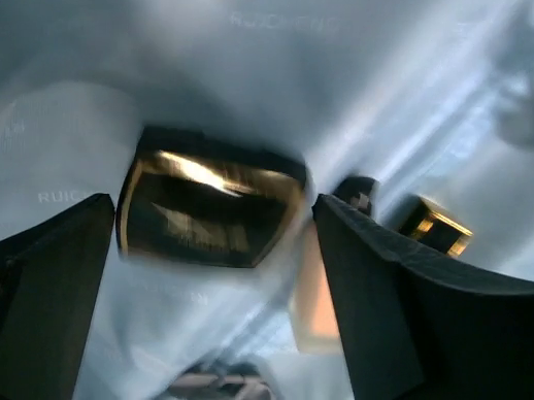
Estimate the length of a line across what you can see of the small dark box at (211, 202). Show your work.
Real span ~ 5.5 cm
Edge pixels: (202, 264), (222, 141)
Span in the image = sqrt((222 - 202)**2 + (264 - 141)**2) = 125 px
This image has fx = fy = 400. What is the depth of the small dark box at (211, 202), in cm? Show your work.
Depth = focal length * real span / span in the image = 400 * 5.5 / 125 = 17.6 cm
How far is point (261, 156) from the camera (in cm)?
18.8
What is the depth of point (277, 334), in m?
0.25
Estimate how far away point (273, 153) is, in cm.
18.8
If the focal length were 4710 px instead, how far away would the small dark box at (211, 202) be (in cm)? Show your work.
Depth = focal length * real span / span in the image = 4710 * 5.5 / 125 = 207.2 cm
